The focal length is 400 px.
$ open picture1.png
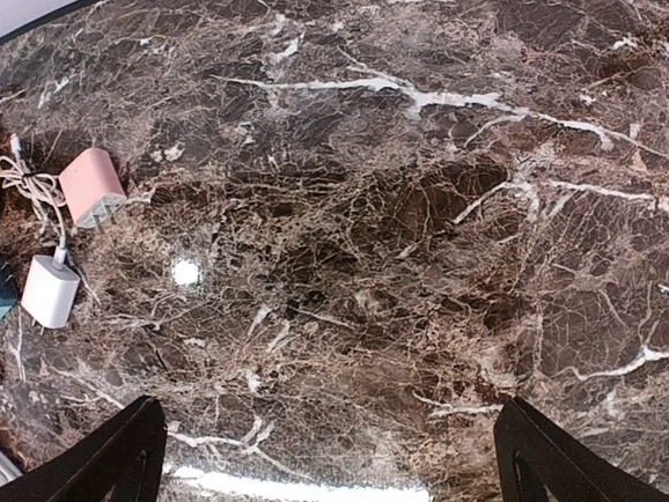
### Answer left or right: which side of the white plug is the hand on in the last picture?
Right

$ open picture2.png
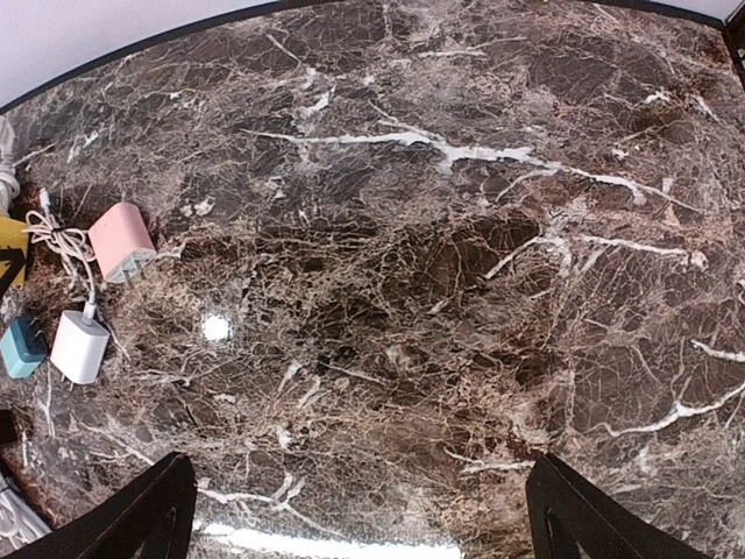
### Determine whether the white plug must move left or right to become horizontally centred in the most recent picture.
Right

